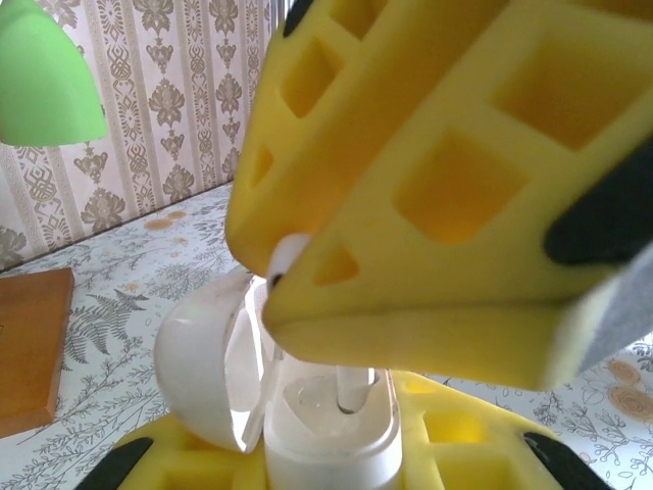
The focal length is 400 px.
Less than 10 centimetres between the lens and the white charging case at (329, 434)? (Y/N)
Y
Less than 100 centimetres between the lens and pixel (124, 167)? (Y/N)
Y
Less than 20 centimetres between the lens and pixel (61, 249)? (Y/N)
N
